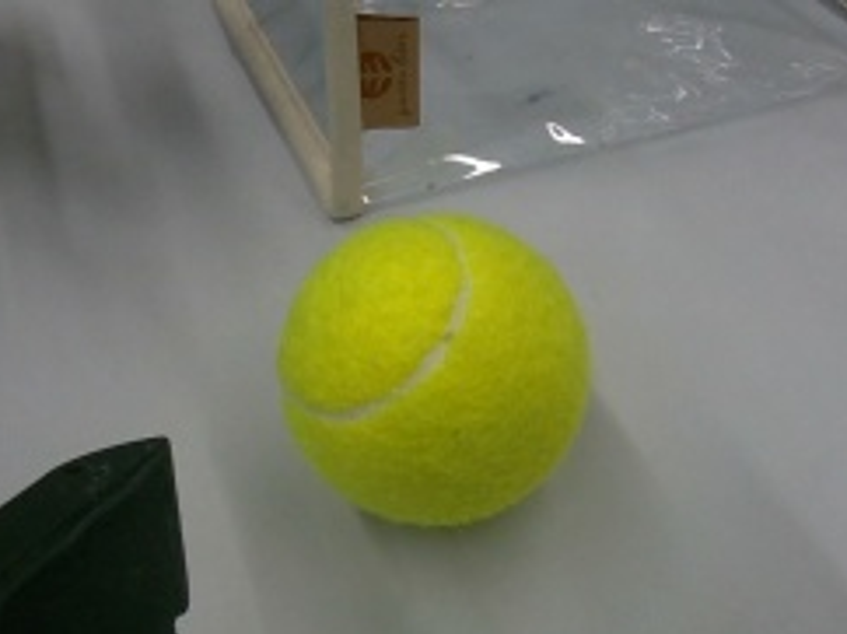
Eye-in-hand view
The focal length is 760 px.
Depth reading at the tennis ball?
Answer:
14 centimetres.
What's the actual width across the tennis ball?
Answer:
6 centimetres.
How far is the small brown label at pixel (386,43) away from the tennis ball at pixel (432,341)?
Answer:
12 centimetres.
